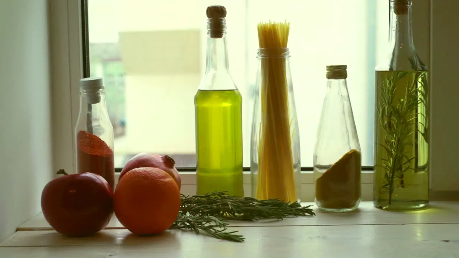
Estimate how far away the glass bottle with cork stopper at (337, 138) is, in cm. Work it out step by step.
Edge pixels: (337, 65), (337, 211)
Physical size ≈ 20.9 cm
Size in pixels = 211 - 65 = 146 px
Focal length ≈ 1020 px
Depth = focal length * physical size / size in pixels = 1020 * 20.9 / 146 = 146.0 cm
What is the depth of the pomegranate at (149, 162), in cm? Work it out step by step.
Edge pixels: (121, 171), (180, 180)
Physical size ≈ 8.5 cm
Size in pixels = sqrt((180 - 121)^2 + (180 - 171)^2) = 60 px
Depth = focal length * physical size / size in pixels = 1020 * 8.5 / 60 = 144.5 cm
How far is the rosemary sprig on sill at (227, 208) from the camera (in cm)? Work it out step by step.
Edge pixels: (180, 196), (315, 214)
Physical size ≈ 18.6 cm
Size in pixels = sqrt((315 - 180)^2 + (214 - 196)^2) = 136 px
Depth = focal length * physical size / size in pixels = 1020 * 18.6 / 136 = 139.5 cm
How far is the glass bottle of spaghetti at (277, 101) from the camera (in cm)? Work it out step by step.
Edge pixels: (280, 22), (275, 198)
Physical size ≈ 24.9 cm
Size in pixels = sqrt((280 - 275)^2 + (198 - 22)^2) = 176 px
Depth = focal length * physical size / size in pixels = 1020 * 24.9 / 176 = 144.3 cm
